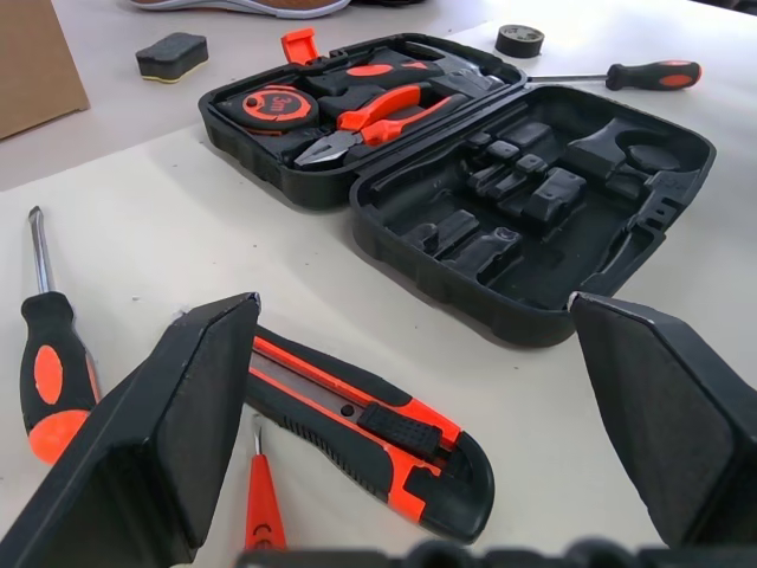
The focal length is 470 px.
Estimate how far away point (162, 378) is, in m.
0.07
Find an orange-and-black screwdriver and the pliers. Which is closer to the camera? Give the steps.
Orange-and-black screwdriver: at (664, 76), depth ~ 43.9 cm
Pliers: at (367, 124), depth ~ 30.1 cm
Depths: 30.1 < 43.9
Closer: pliers
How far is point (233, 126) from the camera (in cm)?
29.0
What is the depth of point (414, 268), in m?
0.22
